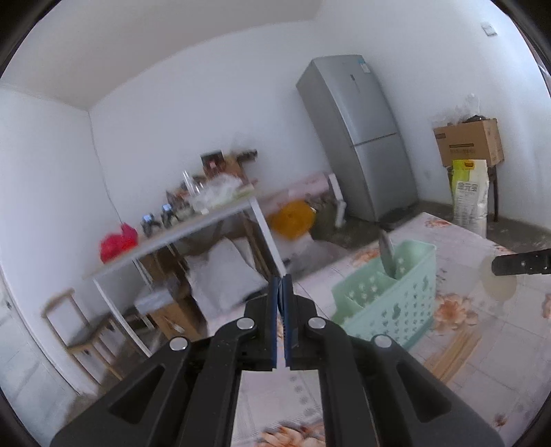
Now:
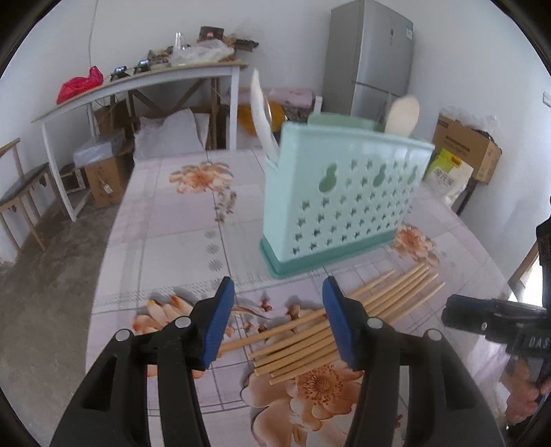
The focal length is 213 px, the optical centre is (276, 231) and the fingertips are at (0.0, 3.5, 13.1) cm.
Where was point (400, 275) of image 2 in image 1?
[442, 352]
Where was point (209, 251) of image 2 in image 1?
[296, 390]
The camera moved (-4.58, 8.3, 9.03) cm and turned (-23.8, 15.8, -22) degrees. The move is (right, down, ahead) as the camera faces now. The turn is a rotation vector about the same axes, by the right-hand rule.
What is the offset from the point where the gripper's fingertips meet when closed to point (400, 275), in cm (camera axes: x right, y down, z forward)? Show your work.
Match in image 1: (442, 352)
Lens distortion: too large to triangulate
Depth by eye ≈ 22.6 cm
Right of the camera ≈ 15.4 cm
Down from the camera ≈ 5.4 cm
Offset = (right, down, depth) - fingertips = (15.4, 5.4, 22.6) - (0.0, 3.5, 13.1) = (15.4, 1.9, 9.5) cm
Between the fingers? no
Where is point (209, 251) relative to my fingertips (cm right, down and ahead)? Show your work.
Match in image 1: (296, 390)
Lens distortion: too large to triangulate
Depth by eye ≈ 23.2 cm
Right of the camera ≈ -7.5 cm
Down from the camera ≈ 2.3 cm
Offset = (right, down, depth) - fingertips = (-7.5, 2.3, 23.2) - (0.0, 3.5, 13.1) = (-7.5, -1.2, 10.1) cm
Between the fingers? no
